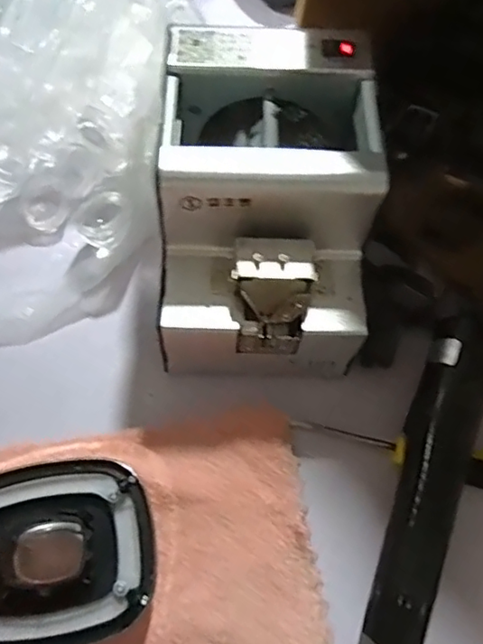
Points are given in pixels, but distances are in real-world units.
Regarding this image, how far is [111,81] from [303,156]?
0.727 ft

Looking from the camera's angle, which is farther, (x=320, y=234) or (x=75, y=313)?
(x=75, y=313)

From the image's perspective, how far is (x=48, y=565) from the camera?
0.339 m

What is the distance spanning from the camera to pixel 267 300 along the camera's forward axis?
1.105 ft

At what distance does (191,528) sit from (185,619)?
0.050 m

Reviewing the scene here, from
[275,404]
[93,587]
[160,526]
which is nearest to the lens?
[93,587]

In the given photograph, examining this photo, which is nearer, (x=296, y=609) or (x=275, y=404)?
(x=296, y=609)

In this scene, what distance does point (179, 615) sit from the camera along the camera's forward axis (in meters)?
0.342

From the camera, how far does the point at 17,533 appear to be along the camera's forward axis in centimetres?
33.2

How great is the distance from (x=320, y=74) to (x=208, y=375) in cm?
20.8

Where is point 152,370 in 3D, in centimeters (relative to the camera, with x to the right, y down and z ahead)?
(-6.3, 3.4, 40.4)

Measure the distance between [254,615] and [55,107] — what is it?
1.268 feet

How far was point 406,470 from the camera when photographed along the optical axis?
0.354 meters

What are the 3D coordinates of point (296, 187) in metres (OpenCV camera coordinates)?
(0.030, -0.073, 0.316)

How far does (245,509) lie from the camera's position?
0.369 meters

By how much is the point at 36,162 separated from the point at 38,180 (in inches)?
0.95

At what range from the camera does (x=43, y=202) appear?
1.483ft

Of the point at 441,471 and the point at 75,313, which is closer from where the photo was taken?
the point at 441,471

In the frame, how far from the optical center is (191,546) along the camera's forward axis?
0.359 meters

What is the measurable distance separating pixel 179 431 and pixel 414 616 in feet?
0.571

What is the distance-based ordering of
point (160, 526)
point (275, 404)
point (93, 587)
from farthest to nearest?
point (275, 404) → point (160, 526) → point (93, 587)

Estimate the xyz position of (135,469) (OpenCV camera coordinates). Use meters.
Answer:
(-0.067, 0.094, 0.370)

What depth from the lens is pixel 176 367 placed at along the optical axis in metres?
0.401
